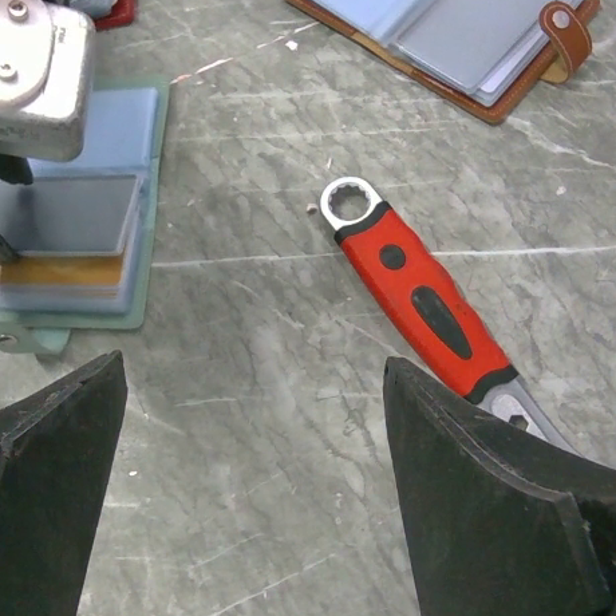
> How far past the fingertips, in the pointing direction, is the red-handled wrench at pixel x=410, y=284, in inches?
4.2 inches
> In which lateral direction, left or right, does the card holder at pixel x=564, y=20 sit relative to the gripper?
right
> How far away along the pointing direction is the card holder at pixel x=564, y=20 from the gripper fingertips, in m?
0.223 metres
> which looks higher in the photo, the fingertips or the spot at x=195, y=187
the spot at x=195, y=187
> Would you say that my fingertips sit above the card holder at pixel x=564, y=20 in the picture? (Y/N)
N
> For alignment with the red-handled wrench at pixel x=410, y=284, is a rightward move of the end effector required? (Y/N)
Y
